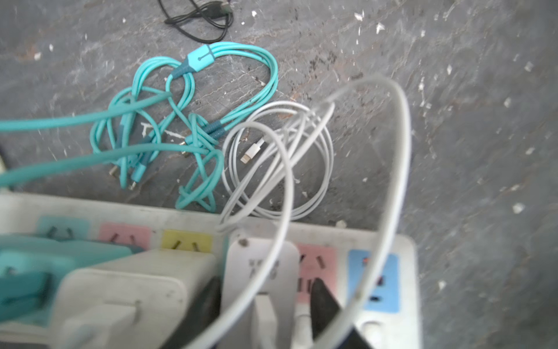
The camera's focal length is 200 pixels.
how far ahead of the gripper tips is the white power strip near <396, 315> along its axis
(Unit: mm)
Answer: 6 millimeters
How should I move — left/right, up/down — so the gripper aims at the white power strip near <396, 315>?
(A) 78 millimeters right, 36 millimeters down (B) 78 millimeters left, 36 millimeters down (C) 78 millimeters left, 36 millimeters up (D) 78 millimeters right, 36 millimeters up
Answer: A
